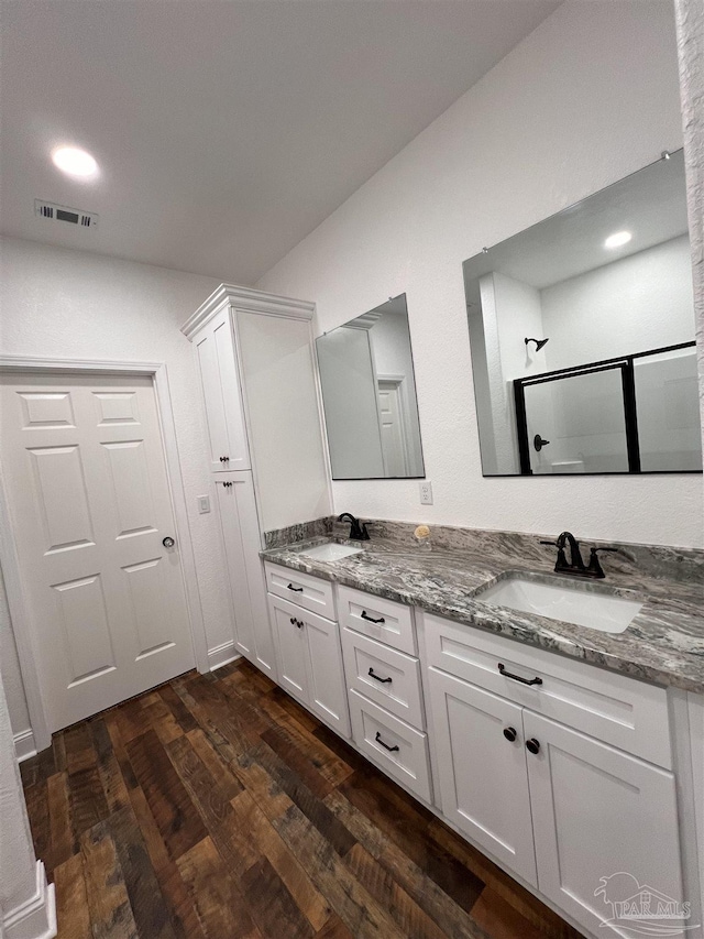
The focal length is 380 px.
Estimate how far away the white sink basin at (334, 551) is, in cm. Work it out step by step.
Endpoints: (299, 552), (361, 552)
True span ≈ 36.1 cm
Span in pixels = 361 - 299 = 62 px
Distance = focal length × true span / span in pixels = 380 × 36.1 / 62 = 221.3 cm
